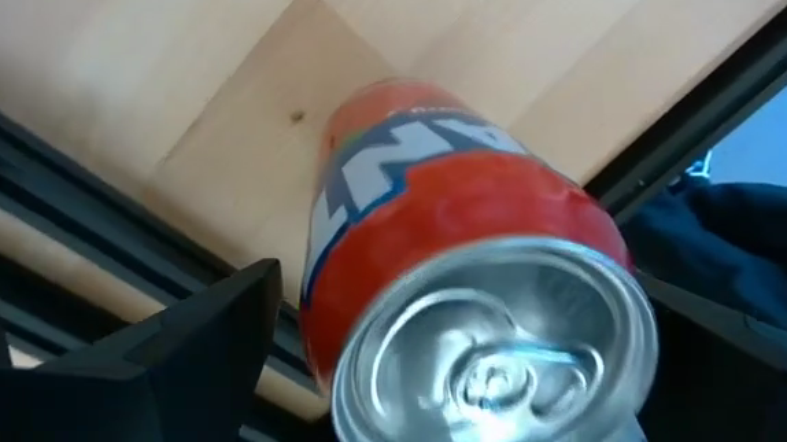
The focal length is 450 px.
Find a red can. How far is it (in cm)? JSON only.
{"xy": [453, 264], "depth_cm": 6.2}
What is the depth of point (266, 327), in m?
0.096
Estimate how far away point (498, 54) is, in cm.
17.4
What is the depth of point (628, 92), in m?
0.186
